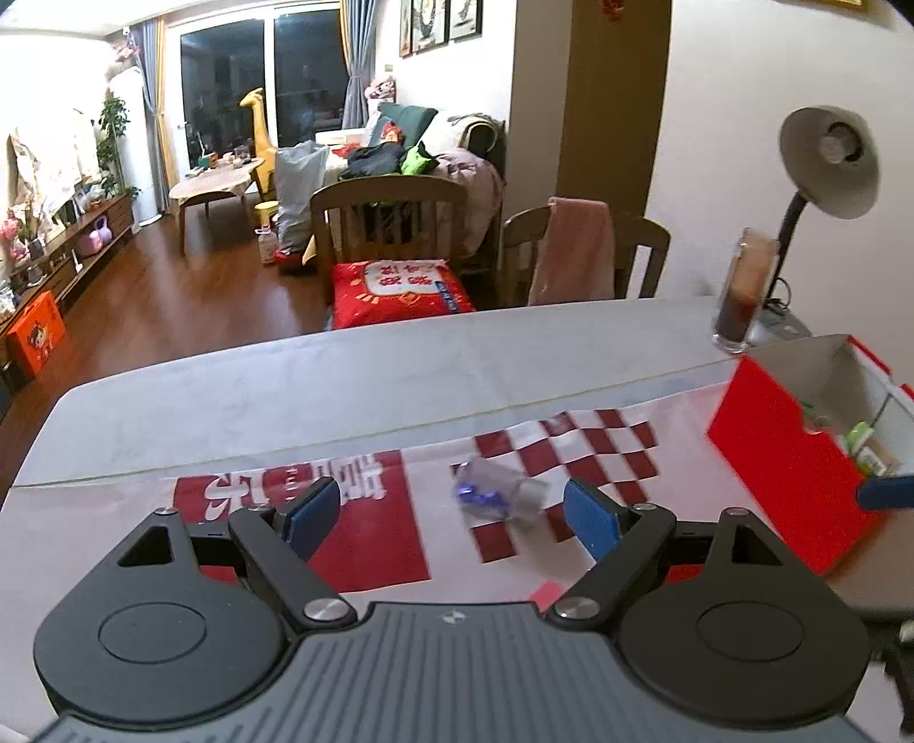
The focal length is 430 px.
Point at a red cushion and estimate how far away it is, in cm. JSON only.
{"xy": [372, 292], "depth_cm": 98.8}
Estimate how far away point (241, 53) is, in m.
2.926
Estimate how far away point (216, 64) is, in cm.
290.1
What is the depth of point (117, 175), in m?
2.774
